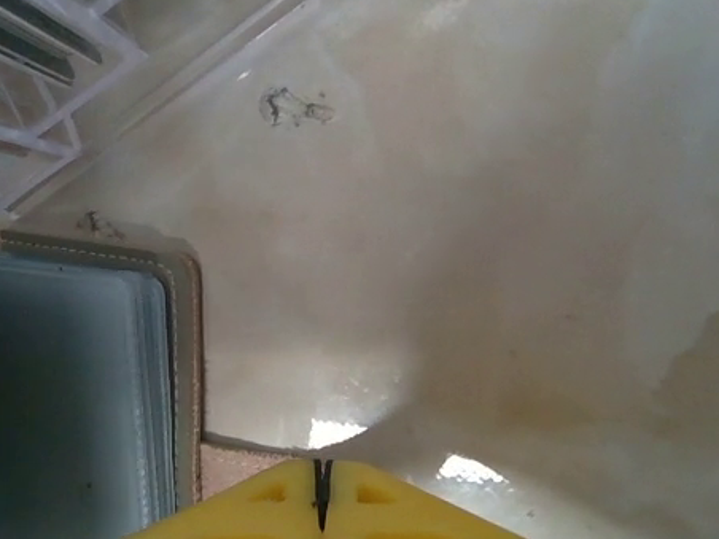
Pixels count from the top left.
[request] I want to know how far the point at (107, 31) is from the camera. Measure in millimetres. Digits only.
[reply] 87
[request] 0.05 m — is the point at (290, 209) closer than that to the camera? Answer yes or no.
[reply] no
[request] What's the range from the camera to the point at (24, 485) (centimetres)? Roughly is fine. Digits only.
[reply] 16
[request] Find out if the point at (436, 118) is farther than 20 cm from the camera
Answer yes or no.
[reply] no
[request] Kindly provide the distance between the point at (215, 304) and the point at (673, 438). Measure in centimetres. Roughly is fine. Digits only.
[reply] 8
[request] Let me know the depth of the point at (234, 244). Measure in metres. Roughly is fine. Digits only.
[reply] 0.12
